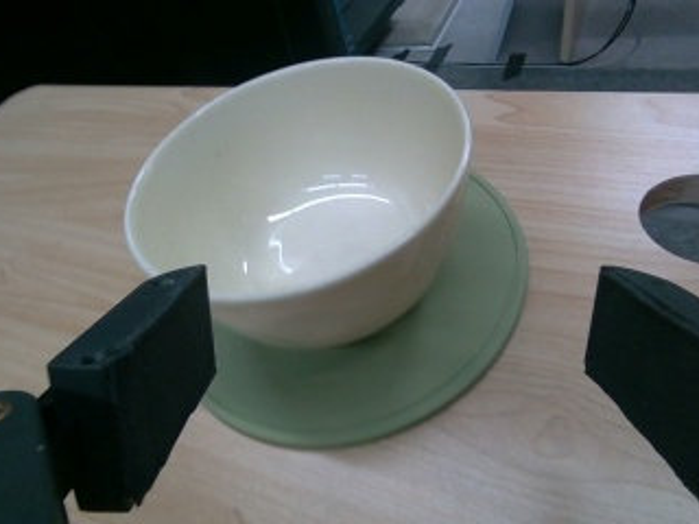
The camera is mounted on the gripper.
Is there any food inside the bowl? No, the bowl is empty.
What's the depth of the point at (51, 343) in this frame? 23.4 centimeters.
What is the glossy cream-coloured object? It is an empty bowl.
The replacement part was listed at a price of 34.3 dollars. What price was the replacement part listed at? 34.3 dollars
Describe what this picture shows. A cream bowl sits tilted on a round green mat or plate on a light wooden table, with dark gripper fingers at either side.
